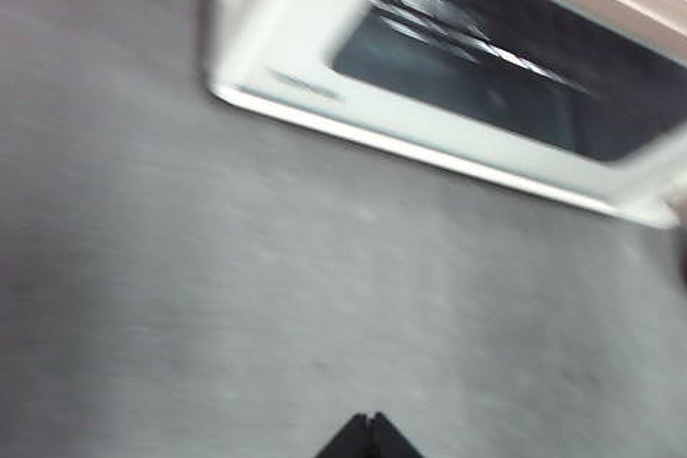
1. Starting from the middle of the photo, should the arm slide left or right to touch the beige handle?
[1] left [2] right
2
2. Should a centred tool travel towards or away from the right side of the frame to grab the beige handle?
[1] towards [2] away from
1
